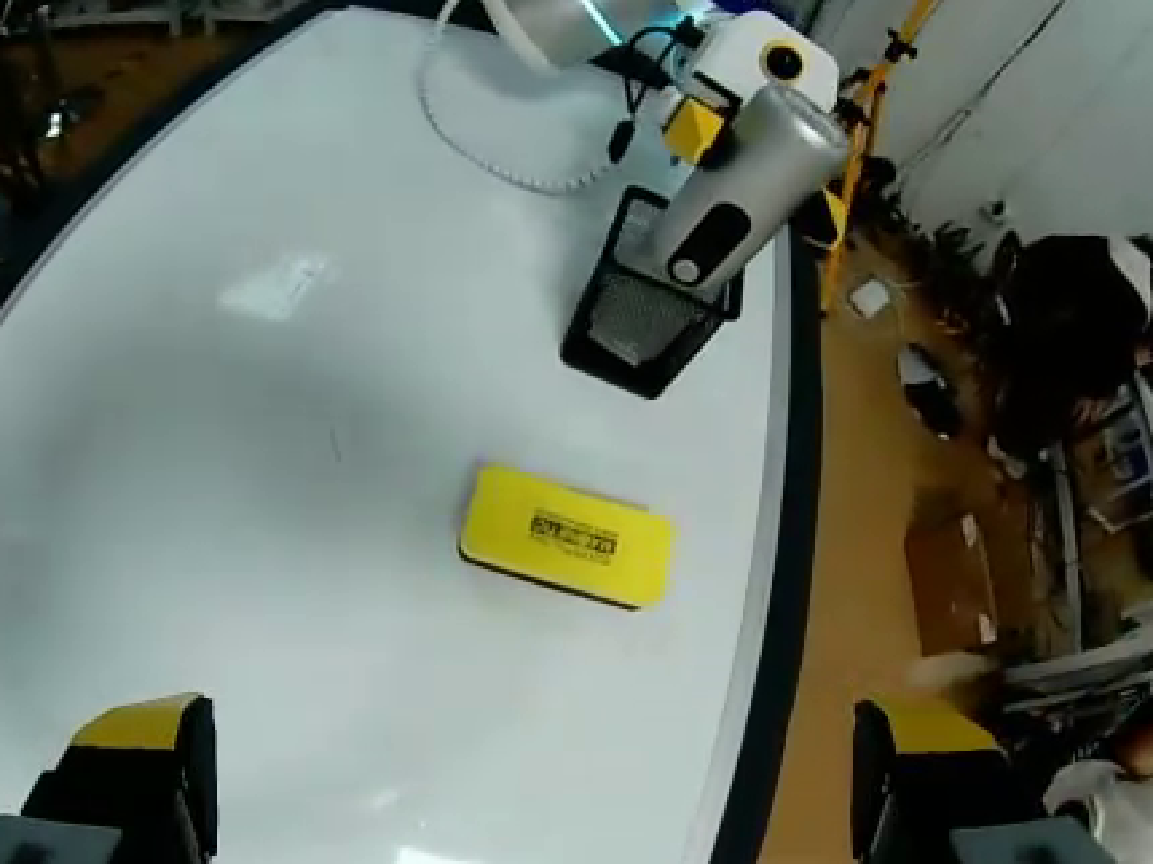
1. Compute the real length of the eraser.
4.3 inches.
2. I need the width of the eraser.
Around 2.1 inches, I'd say.
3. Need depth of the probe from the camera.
Somewhere near 8.9 inches.
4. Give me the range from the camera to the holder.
The camera is 12.1 inches from the holder.
